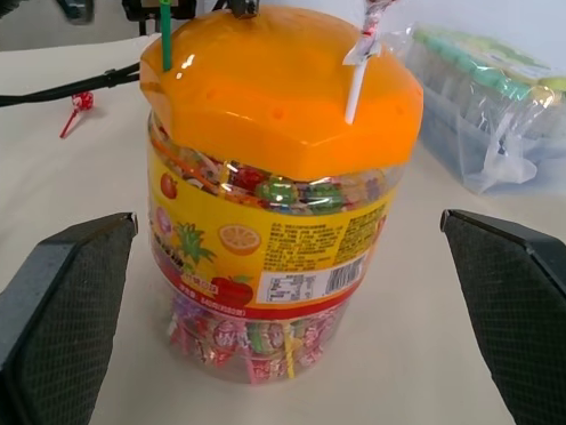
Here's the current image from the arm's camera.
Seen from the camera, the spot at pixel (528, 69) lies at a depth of 49 cm.
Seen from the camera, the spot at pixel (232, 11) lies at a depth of 19 cm.
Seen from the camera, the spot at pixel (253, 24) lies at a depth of 20 cm.
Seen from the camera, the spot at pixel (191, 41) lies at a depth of 19 cm.
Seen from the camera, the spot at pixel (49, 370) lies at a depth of 6 cm.
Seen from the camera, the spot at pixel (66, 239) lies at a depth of 8 cm.
